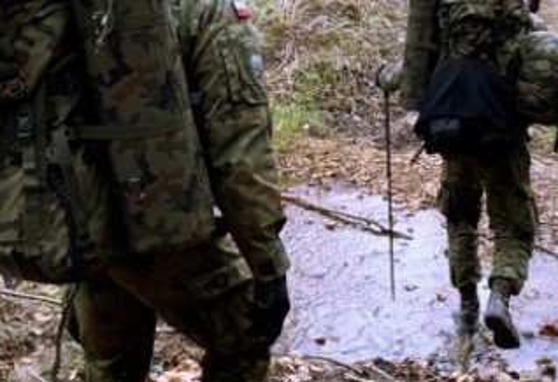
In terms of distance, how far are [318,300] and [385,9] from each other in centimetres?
563

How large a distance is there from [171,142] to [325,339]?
10.1 feet

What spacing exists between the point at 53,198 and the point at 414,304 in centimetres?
364

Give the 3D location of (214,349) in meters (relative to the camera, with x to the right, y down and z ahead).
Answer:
(-0.21, 0.53, 2.97)

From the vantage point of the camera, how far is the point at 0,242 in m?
2.58

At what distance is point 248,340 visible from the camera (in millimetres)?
2938

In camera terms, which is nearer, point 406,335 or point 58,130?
point 58,130

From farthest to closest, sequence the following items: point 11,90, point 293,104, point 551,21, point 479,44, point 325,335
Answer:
point 551,21
point 293,104
point 325,335
point 479,44
point 11,90

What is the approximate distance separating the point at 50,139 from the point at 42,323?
3.26m

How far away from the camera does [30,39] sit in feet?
8.08

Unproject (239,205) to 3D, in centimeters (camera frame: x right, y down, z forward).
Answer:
(-12, 5, 276)

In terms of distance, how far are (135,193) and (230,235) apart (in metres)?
0.42

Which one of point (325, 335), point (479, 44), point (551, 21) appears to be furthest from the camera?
point (551, 21)

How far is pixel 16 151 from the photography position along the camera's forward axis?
257 centimetres

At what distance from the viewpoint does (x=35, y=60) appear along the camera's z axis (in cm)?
247

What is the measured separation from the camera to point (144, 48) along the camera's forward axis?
2.53 m

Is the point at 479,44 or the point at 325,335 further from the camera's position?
the point at 325,335

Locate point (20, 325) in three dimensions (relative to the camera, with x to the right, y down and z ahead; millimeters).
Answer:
(-1549, 809, 5490)

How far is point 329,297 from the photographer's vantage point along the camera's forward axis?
5.95 meters

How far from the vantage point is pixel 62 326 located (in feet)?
10.7

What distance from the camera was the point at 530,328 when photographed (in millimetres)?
5378

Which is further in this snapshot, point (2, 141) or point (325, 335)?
point (325, 335)

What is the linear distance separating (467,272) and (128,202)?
309cm
